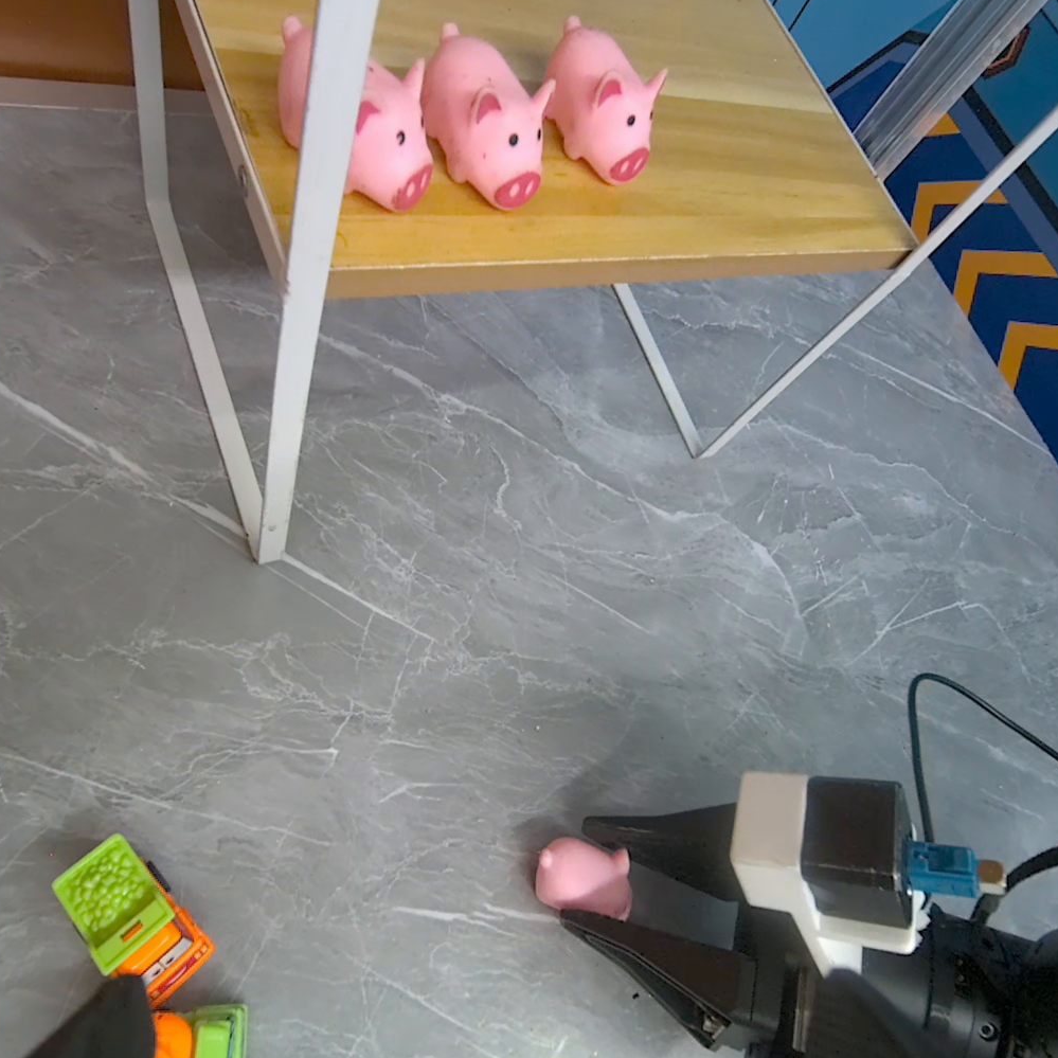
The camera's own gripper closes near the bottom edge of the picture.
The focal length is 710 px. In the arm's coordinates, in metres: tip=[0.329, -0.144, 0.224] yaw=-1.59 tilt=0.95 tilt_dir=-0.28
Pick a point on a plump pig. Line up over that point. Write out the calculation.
Plump pig: pixel (482, 112)
Spot straight below the gripper: (290, 984)
Gap right in the picture ~ 0.009 m
Gap up in the picture ~ 0.216 m
Picture right, in the arm's axes = (cos(yaw), sin(yaw)) = (cos(-1.59), sin(-1.59)) = (-0.019, -1.000)
Picture up, in the arm's axes = (-sin(yaw), cos(yaw)) = (1.000, -0.019)
Move = gap right * picture right + gap up * picture up = 0.009 * (-0.019, -1.000) + 0.216 * (1.000, -0.019) = (0.216, -0.013) m
New position = tip + move = (0.329, -0.144) + (0.216, -0.013) = (0.545, -0.157) m
Distance to move = sqrt(0.216**2 + (-0.013)**2) = 0.216 m
Lined up before moving (within 0.02 m)? 0.216 >= 0.02, so no
